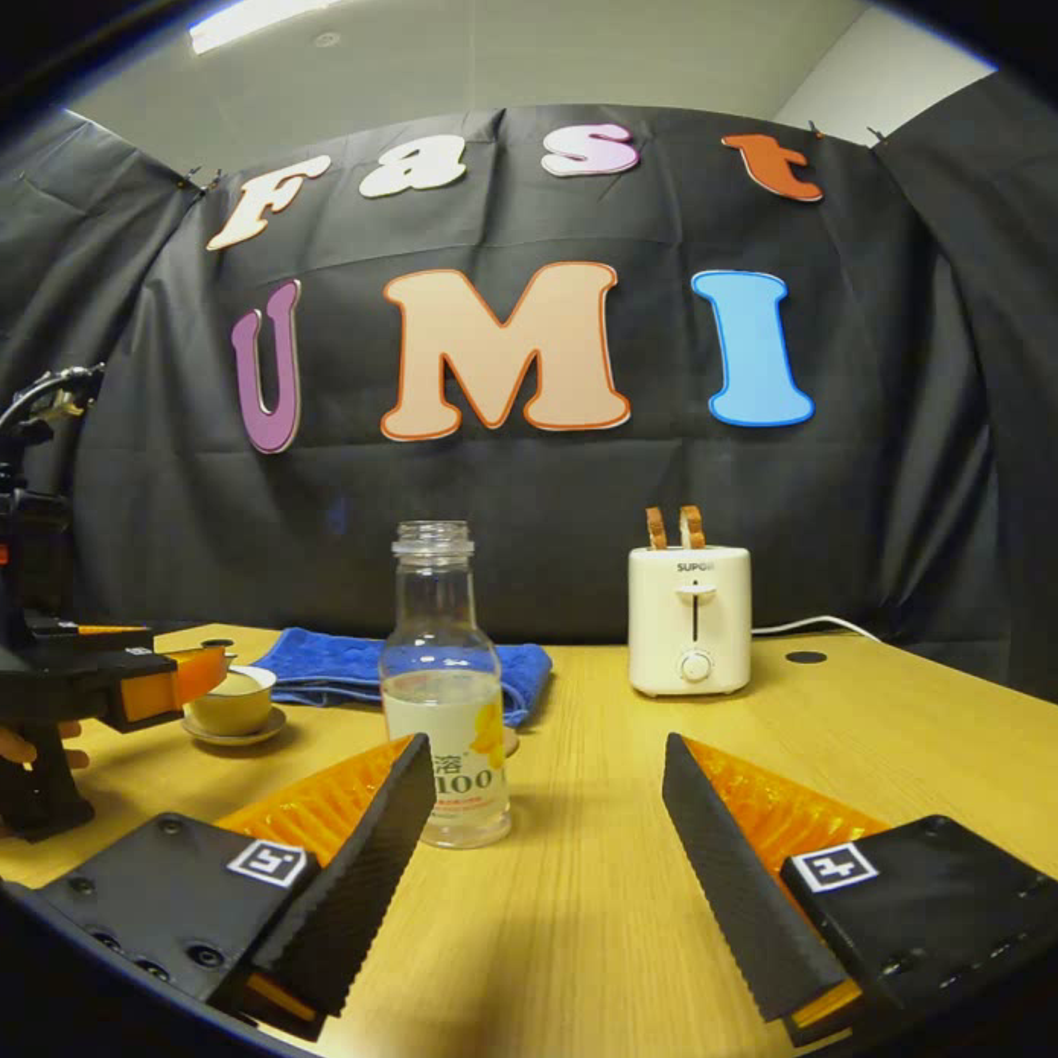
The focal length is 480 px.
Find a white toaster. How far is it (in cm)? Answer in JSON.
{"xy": [685, 580], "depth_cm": 44.4}
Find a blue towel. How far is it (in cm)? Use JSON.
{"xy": [299, 656], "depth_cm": 50.6}
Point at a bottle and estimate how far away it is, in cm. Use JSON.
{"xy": [434, 661], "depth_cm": 21.3}
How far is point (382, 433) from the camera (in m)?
0.692
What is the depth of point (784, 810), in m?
0.091
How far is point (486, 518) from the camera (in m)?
0.693
